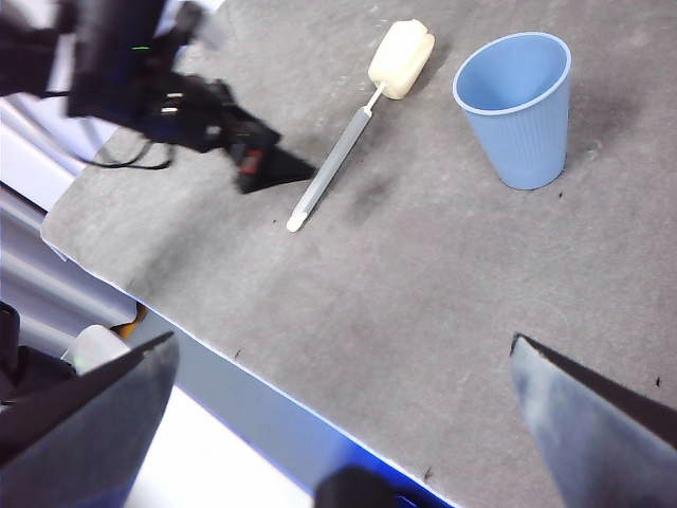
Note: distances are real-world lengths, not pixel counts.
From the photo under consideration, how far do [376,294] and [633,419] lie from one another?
0.360 metres

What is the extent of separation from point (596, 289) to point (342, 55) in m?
0.461

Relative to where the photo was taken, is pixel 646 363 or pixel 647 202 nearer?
pixel 646 363

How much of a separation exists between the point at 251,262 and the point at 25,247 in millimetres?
1218

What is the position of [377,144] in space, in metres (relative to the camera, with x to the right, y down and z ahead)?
(0.034, -0.121, 0.532)

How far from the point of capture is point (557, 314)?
1.156ft

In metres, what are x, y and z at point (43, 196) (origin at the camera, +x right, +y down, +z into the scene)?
(-0.893, -0.166, 1.412)

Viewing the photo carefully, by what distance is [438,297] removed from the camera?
402 millimetres

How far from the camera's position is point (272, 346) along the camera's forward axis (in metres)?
0.452

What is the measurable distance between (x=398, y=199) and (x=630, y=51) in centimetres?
25.2

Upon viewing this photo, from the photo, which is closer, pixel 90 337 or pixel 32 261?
pixel 90 337

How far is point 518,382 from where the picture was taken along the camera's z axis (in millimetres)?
106

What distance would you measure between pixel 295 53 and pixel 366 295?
0.441m

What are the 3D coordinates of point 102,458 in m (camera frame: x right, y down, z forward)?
(-0.041, 0.034, 0.080)

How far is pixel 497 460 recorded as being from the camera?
32.2 centimetres

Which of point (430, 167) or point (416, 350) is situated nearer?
point (416, 350)

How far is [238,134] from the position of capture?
1.305 feet

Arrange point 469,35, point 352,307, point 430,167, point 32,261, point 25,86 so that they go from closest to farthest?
point 25,86 < point 352,307 < point 430,167 < point 469,35 < point 32,261

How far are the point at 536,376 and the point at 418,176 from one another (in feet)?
1.309

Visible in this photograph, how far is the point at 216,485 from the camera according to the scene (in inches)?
15.96

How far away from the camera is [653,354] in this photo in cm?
31.2

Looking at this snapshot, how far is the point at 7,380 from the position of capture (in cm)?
46.1

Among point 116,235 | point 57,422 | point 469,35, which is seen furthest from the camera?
point 116,235
